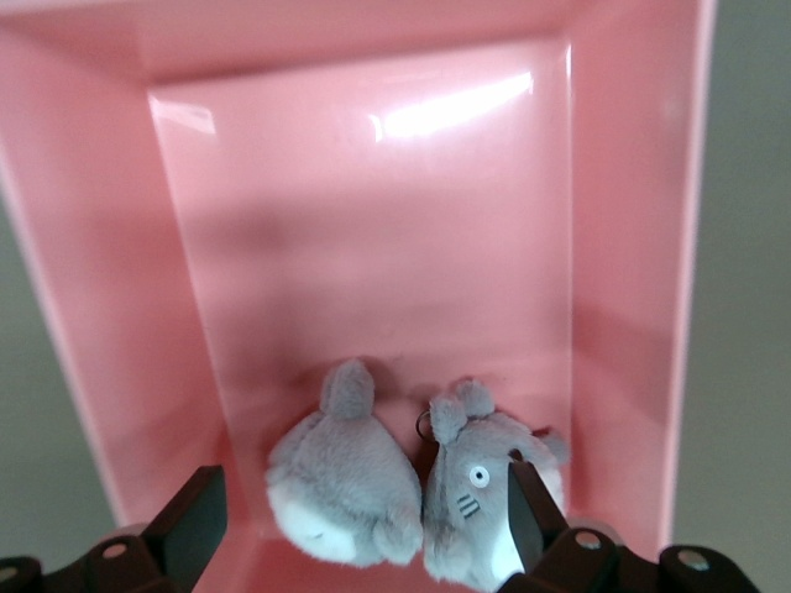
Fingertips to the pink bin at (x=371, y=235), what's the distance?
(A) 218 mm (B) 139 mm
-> (B)
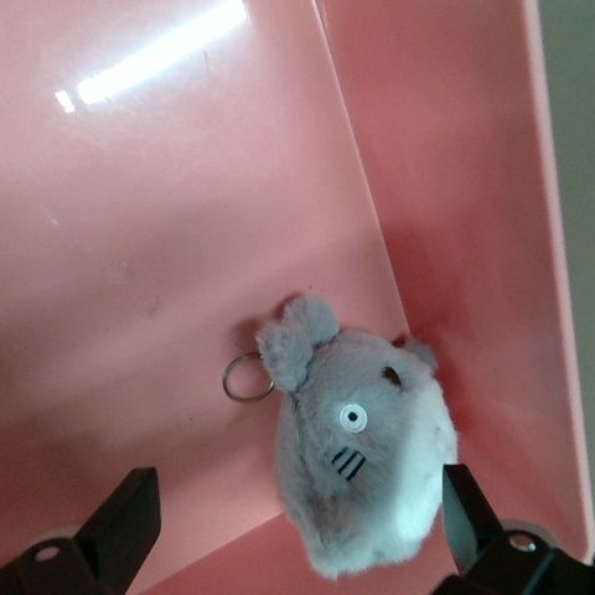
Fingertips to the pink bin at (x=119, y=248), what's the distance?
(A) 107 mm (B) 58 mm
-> (A)
